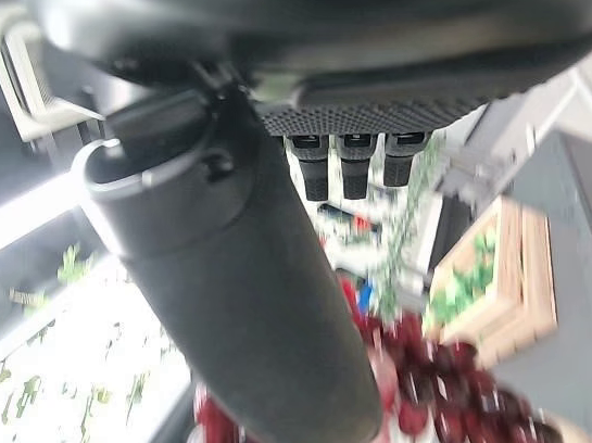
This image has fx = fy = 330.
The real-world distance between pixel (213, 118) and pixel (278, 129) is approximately 5.2 cm.
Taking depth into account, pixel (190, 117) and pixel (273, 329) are 4.1 cm apart.
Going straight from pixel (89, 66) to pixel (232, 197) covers 2.8 cm.
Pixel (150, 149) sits 5.3 cm from the camera.
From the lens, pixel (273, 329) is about 6.4 cm away.
